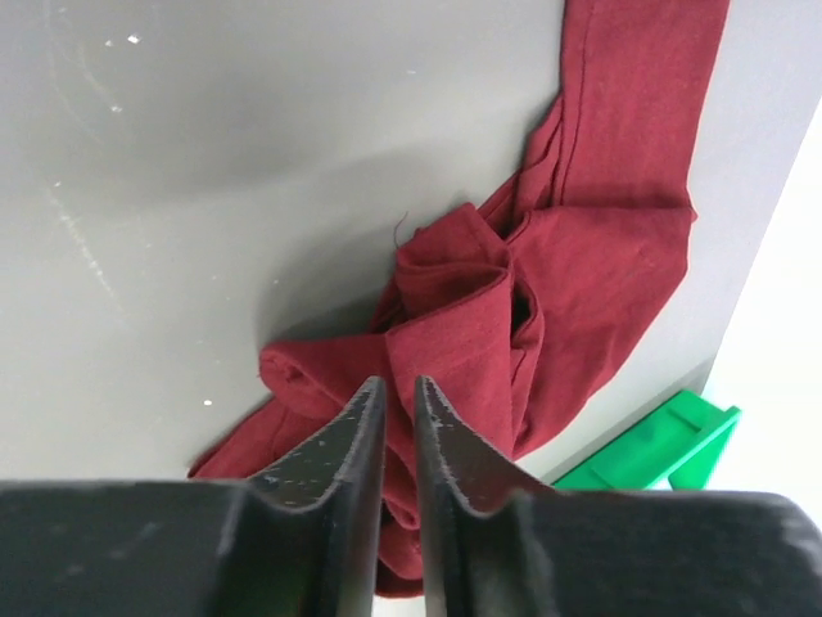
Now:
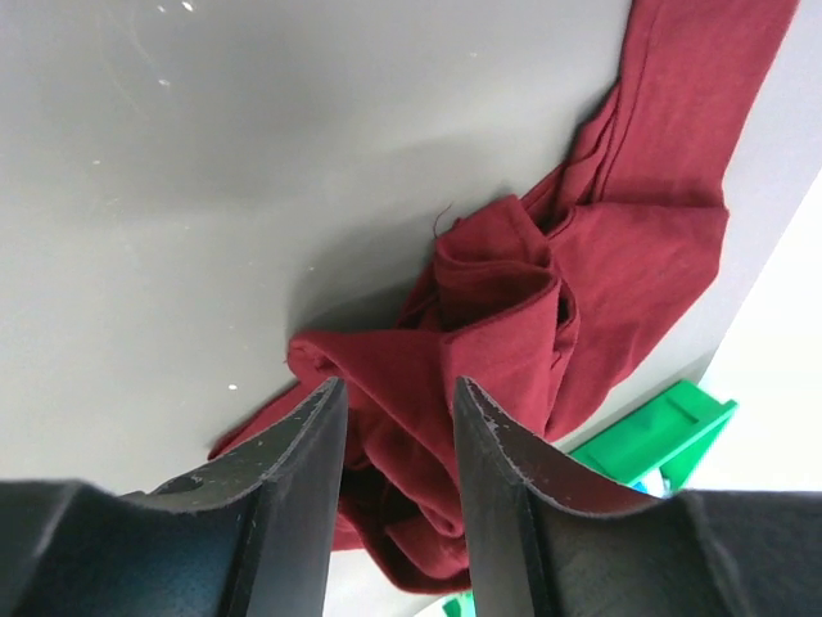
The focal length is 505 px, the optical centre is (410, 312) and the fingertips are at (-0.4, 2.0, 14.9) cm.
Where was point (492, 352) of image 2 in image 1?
[439, 343]
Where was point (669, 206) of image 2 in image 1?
[633, 208]
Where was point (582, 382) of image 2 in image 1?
[560, 386]
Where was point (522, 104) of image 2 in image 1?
[468, 117]
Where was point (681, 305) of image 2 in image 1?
[655, 304]
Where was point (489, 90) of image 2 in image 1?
[434, 105]
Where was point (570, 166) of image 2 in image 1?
[523, 172]
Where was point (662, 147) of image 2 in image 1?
[616, 151]
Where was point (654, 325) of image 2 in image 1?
[630, 326]
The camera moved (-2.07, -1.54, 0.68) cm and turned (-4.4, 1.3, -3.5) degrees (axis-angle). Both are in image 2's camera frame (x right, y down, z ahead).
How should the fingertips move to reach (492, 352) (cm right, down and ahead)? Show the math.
Same point in image 1: (439, 343)
Lens distortion: small
Without the rotation = (439, 343) rotated by (4.4, -1.3, 3.5) degrees = (427, 306)
Parallax in x = 427 - 492 = -65 px
Pixels from centre = 427 - 410 = 17 px
Depth = (focal length * move right - pixels from centre * move ahead) / parallax = (505 * (-2.07) - 17 * 0.68) / (-65) = (-1045.35 - 11.56) / (-65) = -1056.91 / (-65) = 16.3 cm
Right of the camera = (x - centre x) * depth / focal length = (492 - 410) * 16.3 / 505 = 2.6 cm
Down from the camera = (y - centre y) * depth / focal length = (352 - 312) * 16.3 / 505 = 1.3 cm
From the fingertips = (right, down, depth) - fingertips = (2.6, 1.3, 16.3) - (-0.4, 2.0, 14.9) = (3.0, -0.7, 1.4) cm
Is that point where the fingertips would close? maybe
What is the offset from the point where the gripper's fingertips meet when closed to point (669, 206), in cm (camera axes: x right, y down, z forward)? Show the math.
Same point in image 1: (633, 208)
Lens distortion: small
Without the rotation = (633, 208) rotated by (4.4, -1.3, 3.5) degrees = (630, 182)
Parallax in x = 630 - 669 = -39 px
Pixels from centre = 630 - 410 = 220 px
Depth = (focal length * move right - pixels from centre * move ahead) / parallax = (505 * (-2.07) - 220 * 0.68) / (-39) = (-1045.35 - 149.6) / (-39) = -1194.95 / (-39) = 30.6 cm
Right of the camera: about 15.9 cm
Down from the camera: about -6.6 cm
From the fingertips = (right, down, depth) - fingertips = (15.9, -6.6, 30.6) - (-0.4, 2.0, 14.9) = (16.3, -8.6, 15.7) cm
Is that point where the fingertips would close? no
